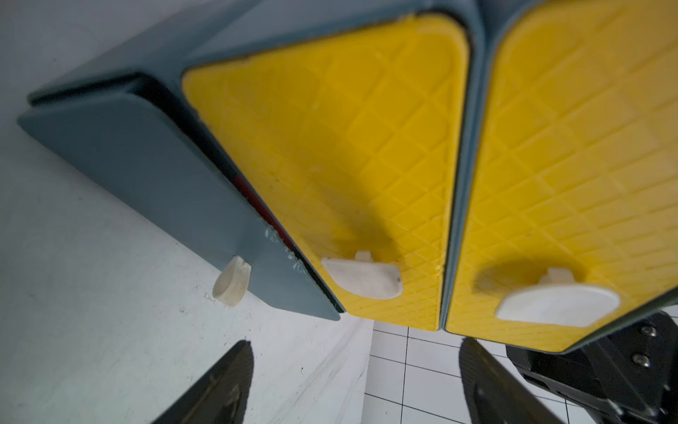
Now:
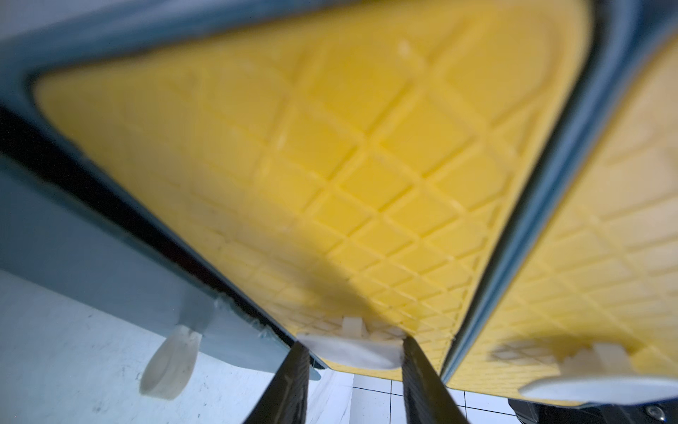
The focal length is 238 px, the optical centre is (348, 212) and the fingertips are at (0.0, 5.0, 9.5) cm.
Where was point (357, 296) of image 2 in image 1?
[365, 229]
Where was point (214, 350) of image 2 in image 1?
[258, 289]
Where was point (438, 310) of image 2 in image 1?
[425, 239]
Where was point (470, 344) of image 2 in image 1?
[454, 272]
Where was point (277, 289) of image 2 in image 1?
[308, 224]
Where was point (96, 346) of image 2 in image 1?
[181, 266]
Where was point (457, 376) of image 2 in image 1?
[452, 315]
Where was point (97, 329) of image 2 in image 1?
[180, 254]
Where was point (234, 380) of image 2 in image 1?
[271, 317]
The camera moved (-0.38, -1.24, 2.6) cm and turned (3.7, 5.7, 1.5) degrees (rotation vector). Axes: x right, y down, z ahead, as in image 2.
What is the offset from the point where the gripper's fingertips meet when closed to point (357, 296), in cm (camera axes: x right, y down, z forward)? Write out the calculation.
Same point in image 1: (365, 229)
Lens distortion: small
Without the rotation = (365, 229) rotated by (-3.7, -5.7, -1.5) degrees = (342, 244)
Parallax in y = 244 - 296 = -52 px
Pixels from centre = 244 - 212 = 32 px
Depth = (focal length * move down - pixels from centre * move ahead) / parallax = (238 * (-1.24) - 32 * 2.6) / (-52) = (-295.12 - 83.2) / (-52) = -378.32 / (-52) = 7.3 cm
Right of the camera: about 0.3 cm
Down from the camera: about 2.4 cm
From the fingertips = (right, down, depth) - fingertips = (0.3, 2.4, 7.3) - (0.0, 5.0, 9.5) = (0.3, -2.6, -2.2) cm
Between the fingers? no
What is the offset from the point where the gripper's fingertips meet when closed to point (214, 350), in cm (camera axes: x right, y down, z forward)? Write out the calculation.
Same point in image 1: (258, 289)
Lens distortion: small
Without the rotation = (258, 289) rotated by (-3.7, -5.7, -1.5) degrees = (230, 313)
Parallax in y = 313 - 350 = -37 px
Pixels from centre = 313 - 212 = 101 px
Depth = (focal length * move down - pixels from centre * move ahead) / parallax = (238 * (-1.24) - 101 * 2.6) / (-37) = (-295.12 - 262.6) / (-37) = -557.72 / (-37) = 15.1 cm
Right of the camera: about -8.6 cm
Down from the camera: about 8.2 cm
From the fingertips = (right, down, depth) - fingertips = (-8.6, 8.2, 15.1) - (0.0, 5.0, 9.5) = (-8.6, 3.2, 5.6) cm
Between the fingers? no
